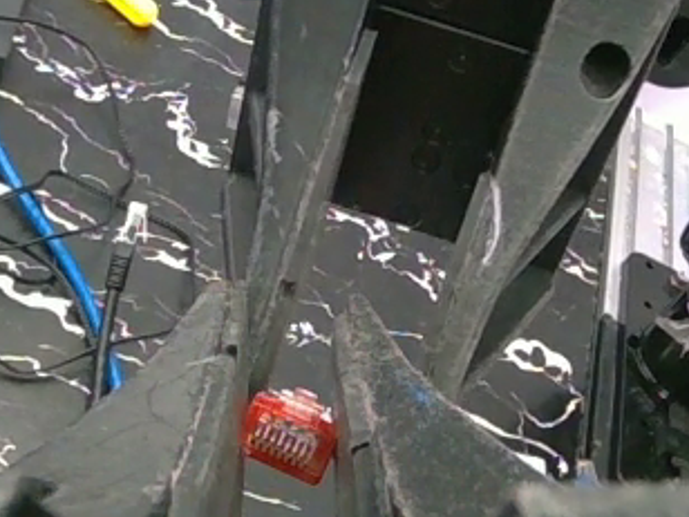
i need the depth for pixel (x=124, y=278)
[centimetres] 48.3 cm
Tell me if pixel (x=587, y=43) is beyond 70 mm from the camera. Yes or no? Yes
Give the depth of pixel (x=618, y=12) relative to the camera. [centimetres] 16.1 cm
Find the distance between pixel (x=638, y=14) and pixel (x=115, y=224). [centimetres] 38.6 cm
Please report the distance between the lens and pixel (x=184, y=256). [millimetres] 512 mm
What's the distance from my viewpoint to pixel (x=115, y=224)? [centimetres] 50.6 cm
